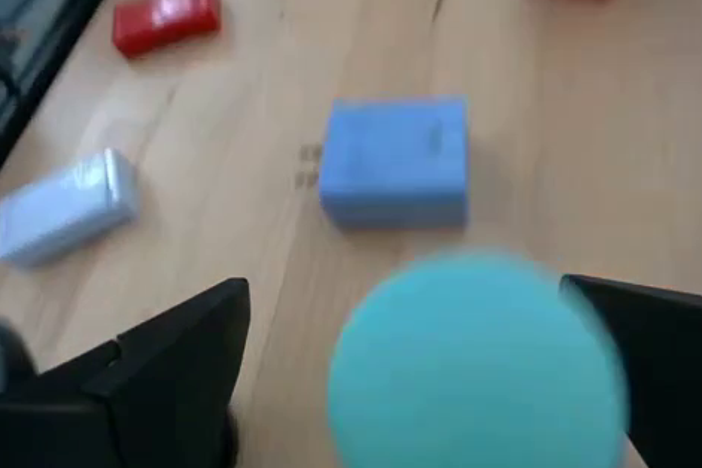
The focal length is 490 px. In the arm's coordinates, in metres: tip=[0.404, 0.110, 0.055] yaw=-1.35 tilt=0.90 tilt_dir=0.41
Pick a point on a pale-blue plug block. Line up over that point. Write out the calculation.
Pale-blue plug block: pixel (394, 160)
Spot straight below the gripper: (442, 369)
Error right in the image: about -0.010 m
Error up in the image: about 0.071 m
Image right, in the arm's axes = (cos(yaw), sin(yaw)) = (cos(-1.35), sin(-1.35)) = (0.219, -0.976)
Image up, in the arm's axes = (-sin(yaw), cos(yaw)) = (0.976, 0.219)
Move = error right * image right + error up * image up = -0.010 * (0.219, -0.976) + 0.071 * (0.976, 0.219) = (0.067, 0.025) m
New position = tip + move = (0.404, 0.110) + (0.067, 0.025) = (0.471, 0.135) m
Length of the move = sqrt(0.067^2 + 0.025^2) = 0.072 m
Lined up to begin with (within 0.02 m)? 0.072 >= 0.02, so no
